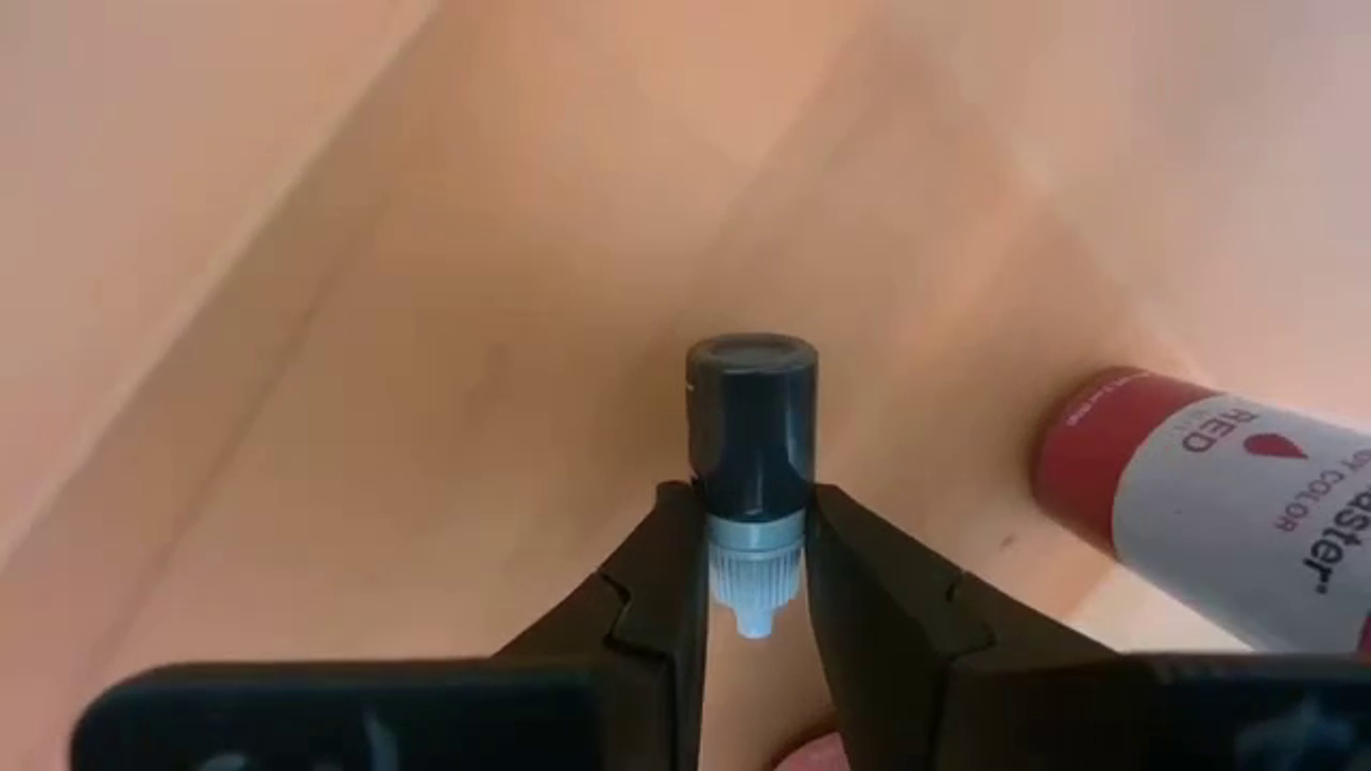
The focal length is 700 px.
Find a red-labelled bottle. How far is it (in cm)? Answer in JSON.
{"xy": [1222, 515], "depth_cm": 10.4}
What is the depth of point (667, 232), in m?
0.11
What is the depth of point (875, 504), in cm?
13.2
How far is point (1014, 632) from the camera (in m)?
0.06
